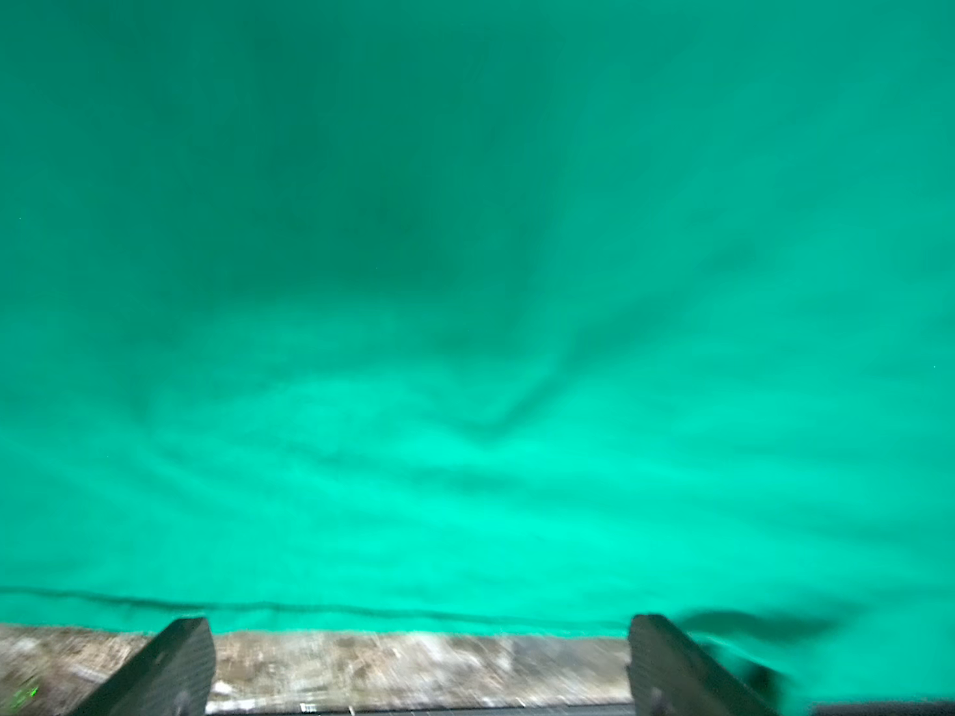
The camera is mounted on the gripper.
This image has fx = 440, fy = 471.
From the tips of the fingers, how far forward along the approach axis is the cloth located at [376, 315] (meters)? 0.051 m
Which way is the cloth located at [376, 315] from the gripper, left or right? Left
